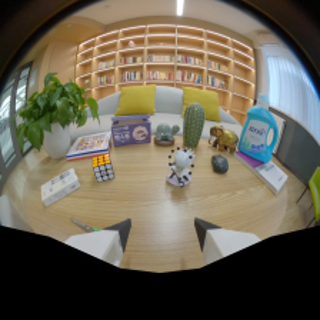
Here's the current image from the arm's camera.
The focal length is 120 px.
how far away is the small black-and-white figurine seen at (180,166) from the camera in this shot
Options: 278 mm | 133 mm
278 mm
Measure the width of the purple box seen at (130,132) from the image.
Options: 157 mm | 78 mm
157 mm
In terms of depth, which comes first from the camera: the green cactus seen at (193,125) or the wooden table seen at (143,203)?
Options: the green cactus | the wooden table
the wooden table
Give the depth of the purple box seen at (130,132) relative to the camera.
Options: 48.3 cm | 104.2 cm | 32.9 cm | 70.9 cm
48.3 cm
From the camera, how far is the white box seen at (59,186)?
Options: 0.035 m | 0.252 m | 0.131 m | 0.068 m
0.252 m
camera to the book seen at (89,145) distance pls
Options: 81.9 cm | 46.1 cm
46.1 cm
